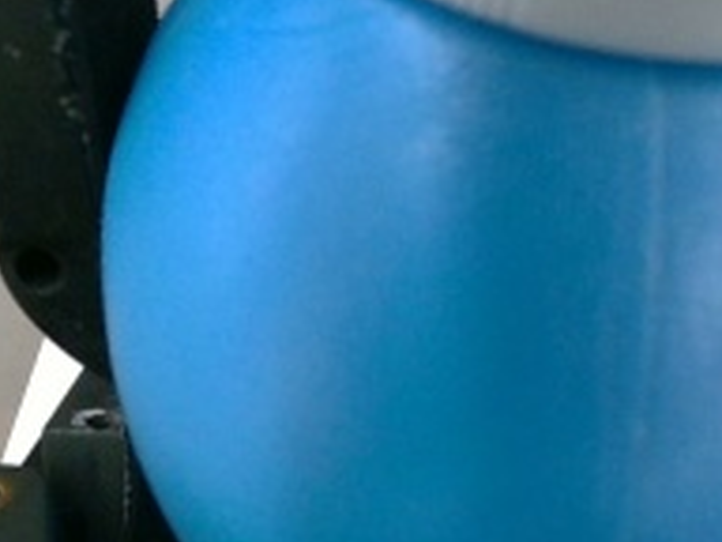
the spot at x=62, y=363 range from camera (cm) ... 36
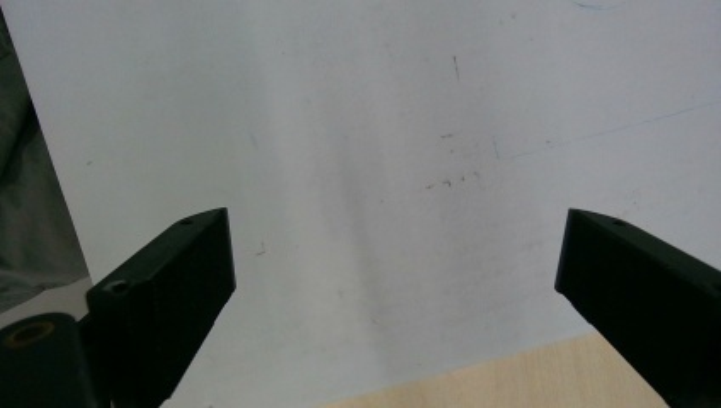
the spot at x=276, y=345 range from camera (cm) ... 22
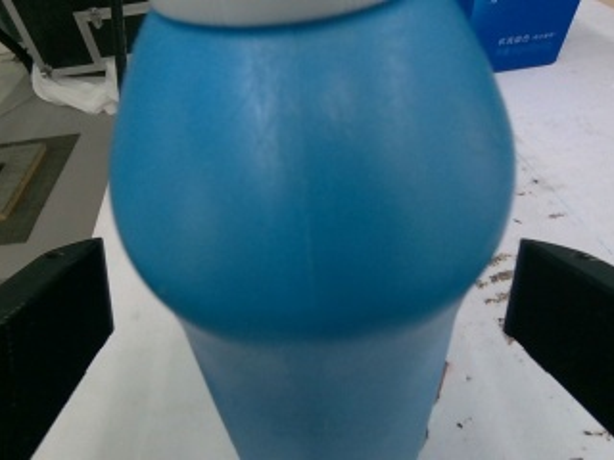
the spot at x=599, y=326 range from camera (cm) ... 8
